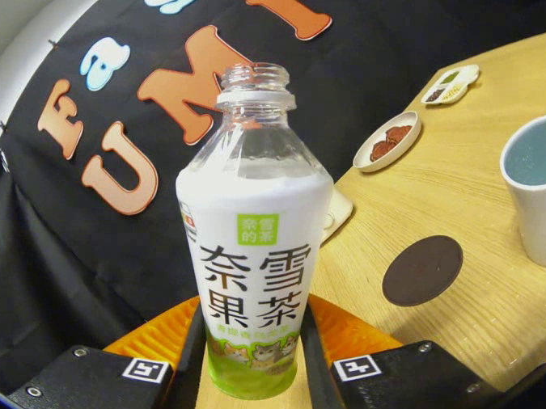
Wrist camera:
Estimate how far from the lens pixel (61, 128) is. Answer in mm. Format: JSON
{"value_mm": 741}
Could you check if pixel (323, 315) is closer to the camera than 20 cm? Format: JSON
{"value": true}
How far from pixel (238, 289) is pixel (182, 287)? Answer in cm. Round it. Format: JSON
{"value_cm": 86}
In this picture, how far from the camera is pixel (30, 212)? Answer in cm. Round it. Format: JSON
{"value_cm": 72}
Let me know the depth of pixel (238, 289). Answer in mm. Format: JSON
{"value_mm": 91}
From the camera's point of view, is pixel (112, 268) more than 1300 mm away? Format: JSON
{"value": false}
